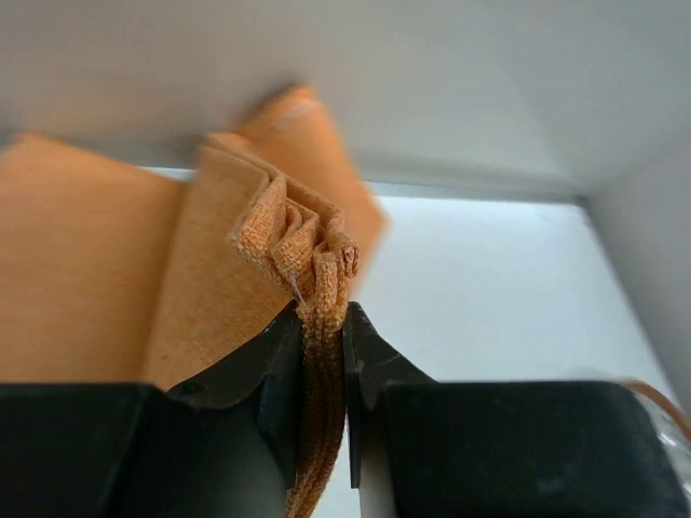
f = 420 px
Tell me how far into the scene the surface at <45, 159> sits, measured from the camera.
Roughly 29.8cm from the viewpoint.
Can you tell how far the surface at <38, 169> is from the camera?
Estimated at 29.2cm.
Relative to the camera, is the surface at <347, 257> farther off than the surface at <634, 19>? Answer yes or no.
No
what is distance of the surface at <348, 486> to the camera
Somewhere near 31.5cm.
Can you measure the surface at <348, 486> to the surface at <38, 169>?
Approximately 31.8cm.
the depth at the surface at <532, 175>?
Somewhere near 55.6cm.
